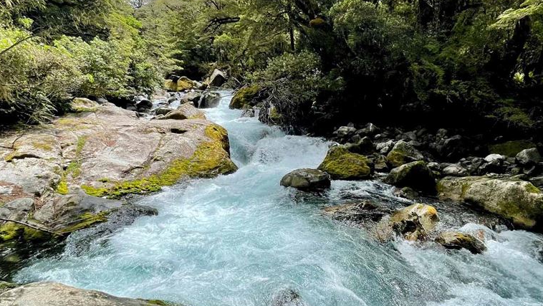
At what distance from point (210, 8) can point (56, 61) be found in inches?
772

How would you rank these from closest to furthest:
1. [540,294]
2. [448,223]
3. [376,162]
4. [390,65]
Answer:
1. [540,294]
2. [448,223]
3. [376,162]
4. [390,65]

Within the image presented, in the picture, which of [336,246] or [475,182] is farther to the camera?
[475,182]

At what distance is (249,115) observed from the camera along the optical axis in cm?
1596

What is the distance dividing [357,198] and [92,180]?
609 cm

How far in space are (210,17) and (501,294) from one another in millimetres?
25745

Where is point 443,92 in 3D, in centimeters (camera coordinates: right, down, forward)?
(565, -199, 976)

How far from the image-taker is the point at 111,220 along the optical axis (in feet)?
20.4

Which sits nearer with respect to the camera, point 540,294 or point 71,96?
point 540,294

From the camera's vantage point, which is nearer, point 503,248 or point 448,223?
point 503,248

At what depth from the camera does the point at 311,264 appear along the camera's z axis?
4.70 meters

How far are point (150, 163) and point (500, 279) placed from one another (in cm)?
800

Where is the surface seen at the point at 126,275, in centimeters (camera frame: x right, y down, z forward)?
(-205, 177, 463)

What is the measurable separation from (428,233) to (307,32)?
1003cm

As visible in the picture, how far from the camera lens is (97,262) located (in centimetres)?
498

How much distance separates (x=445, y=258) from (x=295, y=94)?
397 inches

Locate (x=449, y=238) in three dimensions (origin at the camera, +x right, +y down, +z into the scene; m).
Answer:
(3.08, 1.48, 4.97)

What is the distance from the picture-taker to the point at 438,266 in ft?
14.6

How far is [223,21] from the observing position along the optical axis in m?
24.8

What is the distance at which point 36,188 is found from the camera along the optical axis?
6637 mm

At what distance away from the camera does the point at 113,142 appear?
29.9 ft

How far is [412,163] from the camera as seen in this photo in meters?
7.67

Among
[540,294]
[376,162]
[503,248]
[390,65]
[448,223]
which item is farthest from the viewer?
[390,65]
